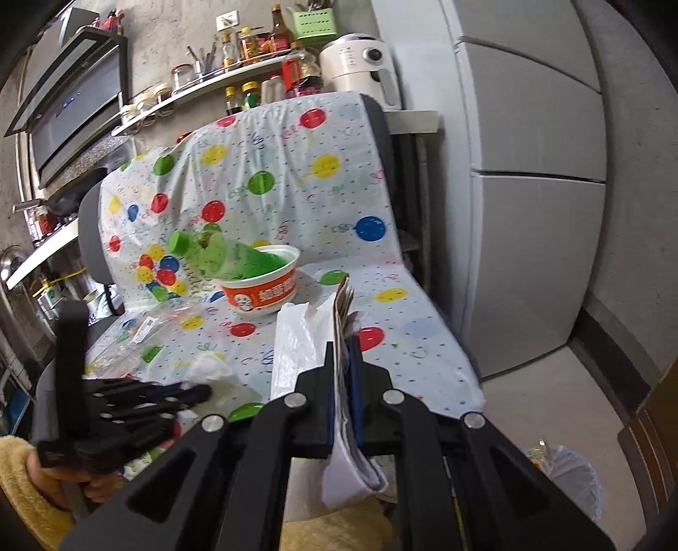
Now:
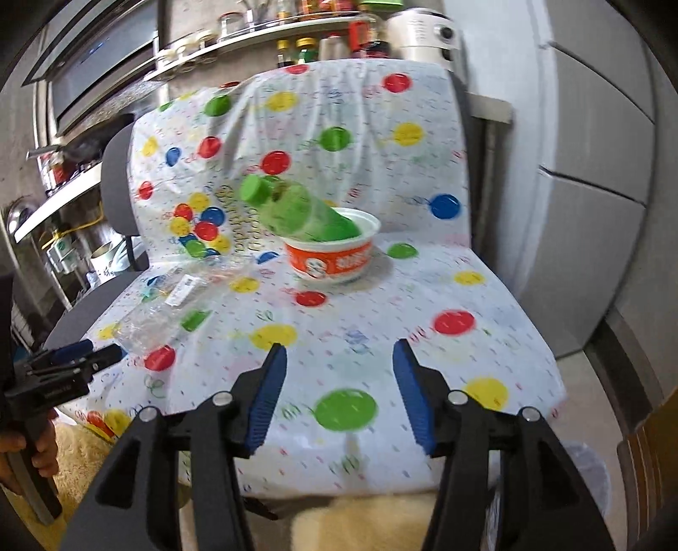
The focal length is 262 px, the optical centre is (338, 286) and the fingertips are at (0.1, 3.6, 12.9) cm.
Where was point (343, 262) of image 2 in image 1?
[265, 294]
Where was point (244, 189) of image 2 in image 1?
[170, 243]
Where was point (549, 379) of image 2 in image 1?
[462, 388]
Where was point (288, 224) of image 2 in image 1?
[217, 266]
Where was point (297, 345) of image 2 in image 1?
[223, 369]
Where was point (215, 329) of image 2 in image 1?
[164, 360]
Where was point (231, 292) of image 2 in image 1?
[181, 329]
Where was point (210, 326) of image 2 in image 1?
[161, 357]
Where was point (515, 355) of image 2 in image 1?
[422, 366]
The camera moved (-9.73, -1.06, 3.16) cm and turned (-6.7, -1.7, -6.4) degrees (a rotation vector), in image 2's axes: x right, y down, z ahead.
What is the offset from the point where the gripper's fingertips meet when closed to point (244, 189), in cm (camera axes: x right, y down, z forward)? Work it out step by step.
Same point in image 1: (170, 243)
Lens distortion: too large to triangulate
Depth ≈ 24.0 cm
Right of the camera ≈ -9.5 cm
Down from the camera ≈ -9.8 cm
From the fingertips = (right, down, depth) − fingertips = (-9.5, -9.8, 24.0) − (0.1, 3.6, 12.9) = (-9.6, -13.4, 11.1) cm
Would closing now pinch that exact spot? no
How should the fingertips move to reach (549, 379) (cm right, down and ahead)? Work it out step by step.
Same point in image 1: (462, 388)
Lens distortion: too large to triangulate
Depth ≈ 17.9 cm
Right of the camera ≈ 20.5 cm
Down from the camera ≈ 9.1 cm
From the fingertips = (right, down, depth) − fingertips = (20.5, 9.1, 17.9) − (0.1, 3.6, 12.9) = (20.4, 5.5, 5.0) cm
Would closing now pinch that exact spot? no
